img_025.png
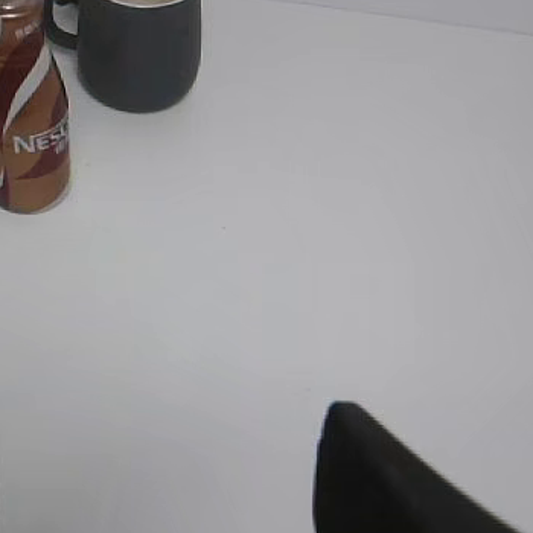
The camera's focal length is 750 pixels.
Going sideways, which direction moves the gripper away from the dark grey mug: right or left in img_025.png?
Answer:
right
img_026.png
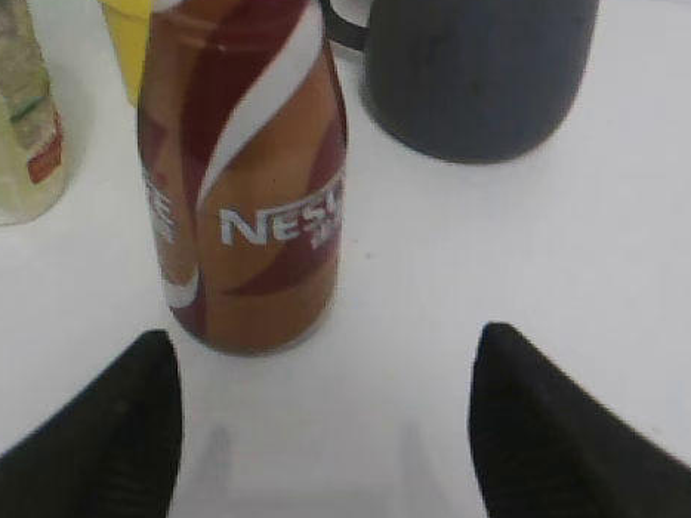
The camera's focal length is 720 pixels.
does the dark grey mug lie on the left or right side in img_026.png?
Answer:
right
